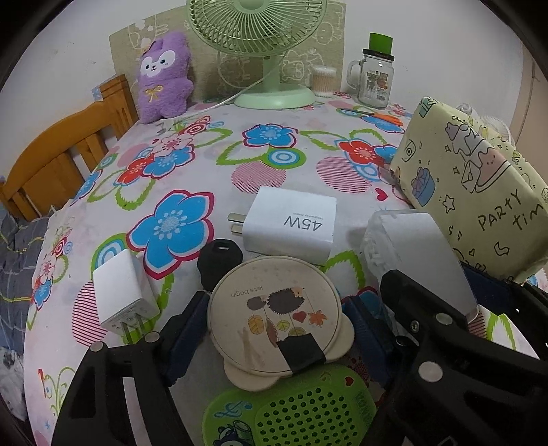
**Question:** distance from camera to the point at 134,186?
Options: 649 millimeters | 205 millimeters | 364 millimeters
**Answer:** 205 millimeters

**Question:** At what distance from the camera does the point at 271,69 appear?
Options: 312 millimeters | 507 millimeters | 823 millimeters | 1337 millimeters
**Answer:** 312 millimeters

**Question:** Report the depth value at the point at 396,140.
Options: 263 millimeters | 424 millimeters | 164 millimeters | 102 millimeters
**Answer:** 263 millimeters

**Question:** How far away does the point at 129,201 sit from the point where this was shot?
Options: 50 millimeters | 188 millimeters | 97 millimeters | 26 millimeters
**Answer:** 188 millimeters

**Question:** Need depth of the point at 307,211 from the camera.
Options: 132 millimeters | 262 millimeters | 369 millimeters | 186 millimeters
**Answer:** 132 millimeters

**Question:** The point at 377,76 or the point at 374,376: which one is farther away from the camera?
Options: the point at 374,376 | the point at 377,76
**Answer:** the point at 377,76

